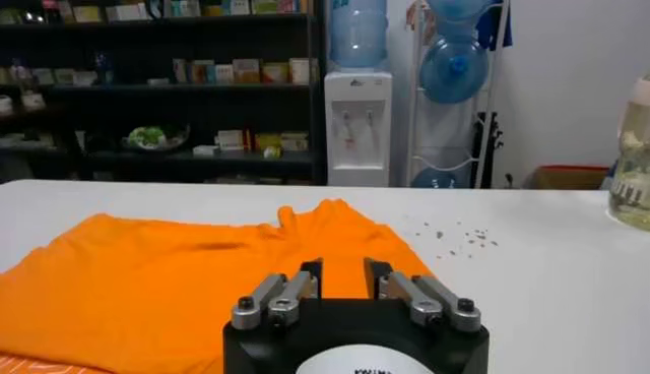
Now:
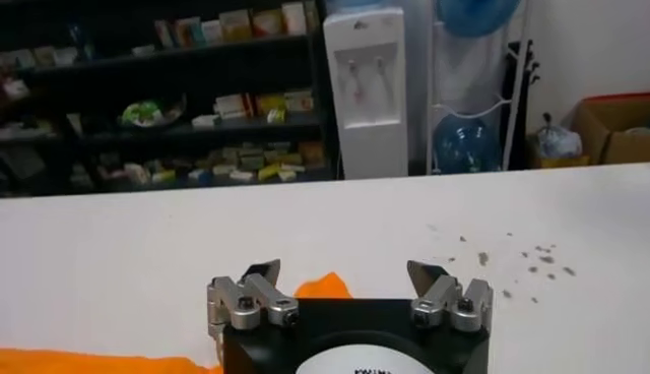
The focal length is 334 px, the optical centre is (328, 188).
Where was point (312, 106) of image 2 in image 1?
[306, 147]
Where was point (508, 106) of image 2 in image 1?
[476, 163]
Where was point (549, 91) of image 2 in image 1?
[512, 157]
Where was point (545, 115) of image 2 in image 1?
[507, 175]
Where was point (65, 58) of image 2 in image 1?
[84, 80]
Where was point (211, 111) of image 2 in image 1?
[212, 142]
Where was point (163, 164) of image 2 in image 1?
hidden
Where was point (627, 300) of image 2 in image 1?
[525, 258]
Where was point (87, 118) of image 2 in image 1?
[92, 136]
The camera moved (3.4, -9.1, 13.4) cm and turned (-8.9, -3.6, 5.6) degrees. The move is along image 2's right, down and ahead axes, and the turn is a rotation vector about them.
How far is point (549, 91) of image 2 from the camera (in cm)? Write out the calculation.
In image 1: (512, 157)
Lens distortion: small
Corrected for the turn = (512, 157) rotated by (8.9, 3.6, -5.6) degrees = (540, 81)
Shift in y = 81 − 91 = -10 px
Pixels from centre = 81 − 188 = -107 px
Depth = (focal length × move down − pixels from centre × move ahead) ÷ shift = (334 × (-9.1) − (-107) × 13.4) ÷ (-10) = (-3039.4 − (-1433.8)) ÷ (-10) = -1605.6 ÷ (-10) = 160.6 cm
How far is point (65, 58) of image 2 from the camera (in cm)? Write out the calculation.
In image 1: (84, 80)
Lens distortion: small
Corrected for the turn = (84, 80) rotated by (8.9, 3.6, -5.6) degrees = (90, 50)
Shift in x = 90 − 65 = 25 px
Pixels from centre = 90 − 328 = -238 px
Depth = (focal length × move right − pixels from centre × move ahead) ÷ shift = (334 × 3.4 − (-238) × 13.4) ÷ 25 = (1135.6 − (-3189.2)) ÷ 25 = 4324.8 ÷ 25 = 173.0 cm
